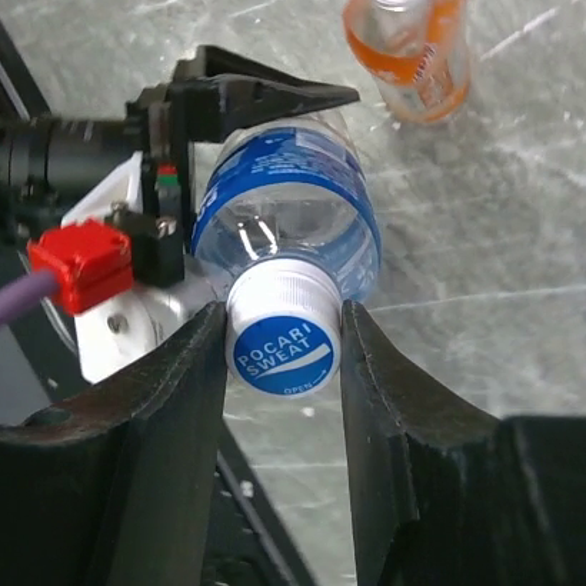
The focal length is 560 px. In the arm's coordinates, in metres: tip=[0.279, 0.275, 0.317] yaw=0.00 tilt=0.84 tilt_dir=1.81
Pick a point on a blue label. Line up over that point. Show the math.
Blue label: at (283, 355)
Going straight down, the gripper lands at: (398, 245)
Offset right in the picture ≈ 0.005 m (as if seen from straight overhead; perspective puts the point's pixel left of the landing spot)
Offset up in the picture ≈ -0.007 m
Picture right, in the arm's axes = (cos(yaw), sin(yaw)) = (cos(0.00), sin(0.00)) = (1.000, 0.000)
Picture up, in the arm's axes = (-sin(yaw), cos(yaw)) = (0.000, 1.000)
Move = offset right * picture right + offset up * picture up = 0.005 * (1.000, 0.000) + (-0.007) * (0.000, 1.000) = (0.005, -0.007) m
Goal = tip + move = (0.279, 0.275) + (0.005, -0.007) = (0.284, 0.268) m
Length of the move = sqrt(0.005^2 + (-0.007)^2) = 0.009 m
Lined up before the move (within 0.02 m)? 0.009 < 0.02, so yes
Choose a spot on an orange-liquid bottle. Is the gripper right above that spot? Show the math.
Orange-liquid bottle: at (403, 16)
Going straight down, the gripper lands at: (398, 245)
Offset right in the picture ≈ 0.022 m
Offset up in the picture ≈ 0.110 m
Picture right, in the arm's axes = (cos(yaw), sin(yaw)) = (cos(0.00), sin(0.00)) = (1.000, 0.000)
Picture up, in the arm's axes = (-sin(yaw), cos(yaw)) = (0.000, 1.000)
Move = offset right * picture right + offset up * picture up = 0.022 * (1.000, 0.000) + 0.110 * (0.000, 1.000) = (0.022, 0.110) m
Goal = tip + move = (0.279, 0.275) + (0.022, 0.110) = (0.301, 0.385) m
Length of the move = sqrt(0.022^2 + 0.110^2) = 0.112 m
Lined up (within 0.02 m)? 0.112 >= 0.02, so no
